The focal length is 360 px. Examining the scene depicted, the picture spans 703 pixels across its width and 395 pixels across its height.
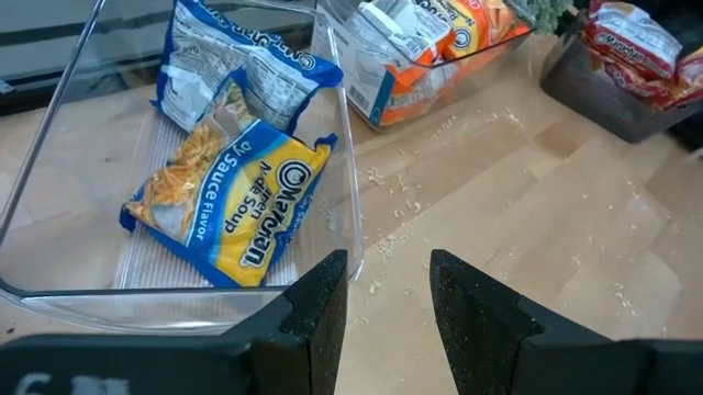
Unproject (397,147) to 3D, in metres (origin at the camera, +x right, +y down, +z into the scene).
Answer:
(0.045, -0.056, 0.377)

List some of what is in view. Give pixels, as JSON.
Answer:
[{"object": "clear bin", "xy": [352, 219]}]

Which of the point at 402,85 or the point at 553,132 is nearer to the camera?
the point at 402,85

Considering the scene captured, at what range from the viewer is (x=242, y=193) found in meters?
0.246

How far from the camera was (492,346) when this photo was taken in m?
0.066

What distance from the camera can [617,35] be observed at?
1.546 feet

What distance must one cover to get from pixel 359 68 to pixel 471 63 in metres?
0.125

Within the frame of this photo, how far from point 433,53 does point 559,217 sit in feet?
0.760

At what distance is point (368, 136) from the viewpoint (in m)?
0.373

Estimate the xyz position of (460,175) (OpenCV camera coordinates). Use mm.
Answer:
(115, -28, 386)

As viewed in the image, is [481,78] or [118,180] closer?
[118,180]

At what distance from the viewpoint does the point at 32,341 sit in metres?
0.035

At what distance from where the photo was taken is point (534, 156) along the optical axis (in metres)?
0.443

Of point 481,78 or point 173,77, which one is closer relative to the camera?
point 173,77

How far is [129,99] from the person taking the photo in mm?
309

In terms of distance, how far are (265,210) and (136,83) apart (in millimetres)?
188

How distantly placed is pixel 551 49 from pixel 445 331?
0.635 metres

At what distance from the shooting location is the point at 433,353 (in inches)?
10.80
